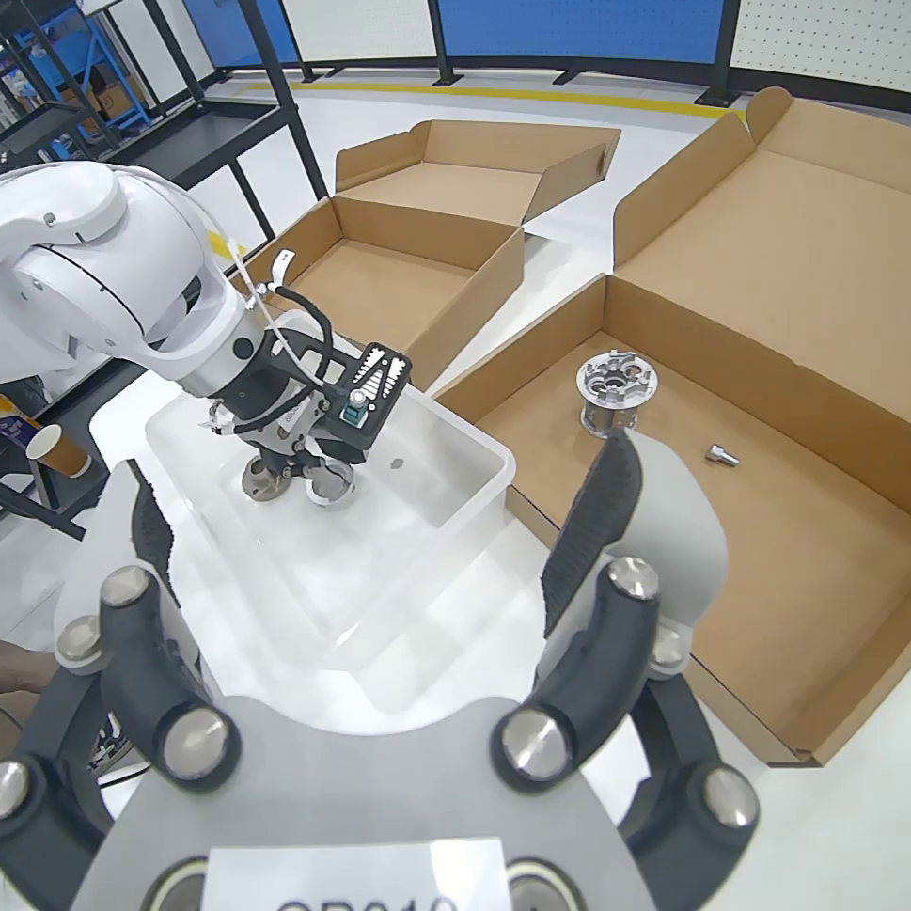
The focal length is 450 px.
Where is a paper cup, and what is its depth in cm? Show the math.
Pixel: (50, 447)
Opposite edges: (36, 434), (79, 475)
Size in pixels = sqrt((79 - 36)**2 + (475 - 434)**2) = 59 px
True size ~ 11.3 cm
Distance from the camera = focal length * true size / size in pixels = 450 * 11.3 / 59 = 86.2 cm
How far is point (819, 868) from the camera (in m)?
0.21
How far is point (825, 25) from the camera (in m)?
1.20
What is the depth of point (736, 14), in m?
1.35
